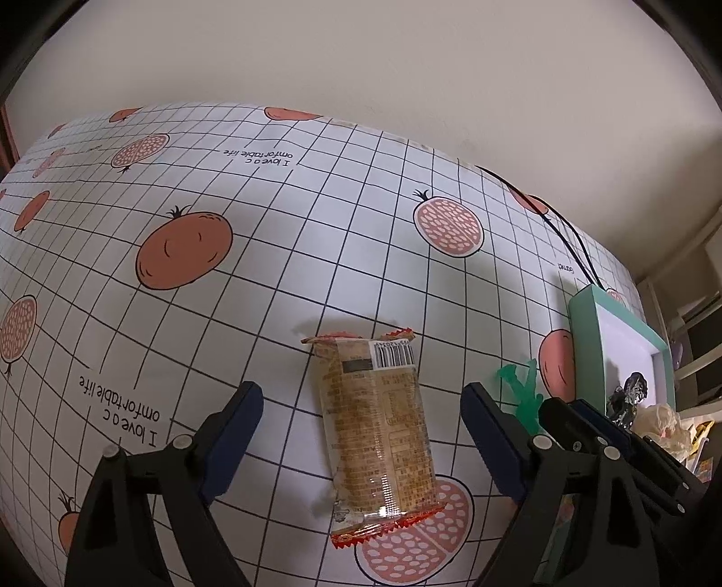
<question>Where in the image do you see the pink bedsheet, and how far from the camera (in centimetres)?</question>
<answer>not in this picture</answer>
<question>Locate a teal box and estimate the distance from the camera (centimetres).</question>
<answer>(587, 343), 16.7 cm</answer>
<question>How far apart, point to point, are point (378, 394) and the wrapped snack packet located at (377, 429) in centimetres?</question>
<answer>roughly 1.5 cm</answer>
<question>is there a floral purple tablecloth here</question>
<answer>no</answer>
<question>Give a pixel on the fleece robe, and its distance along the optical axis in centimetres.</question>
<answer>no fleece robe in view</answer>
